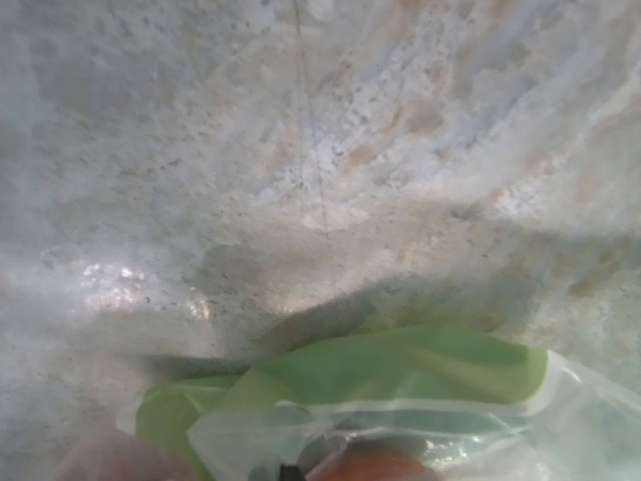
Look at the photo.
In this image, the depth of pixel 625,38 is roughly 10.2cm.
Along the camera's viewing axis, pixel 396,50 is 9.0cm out.
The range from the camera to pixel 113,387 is 10.8cm.
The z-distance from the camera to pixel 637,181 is 12.0cm.
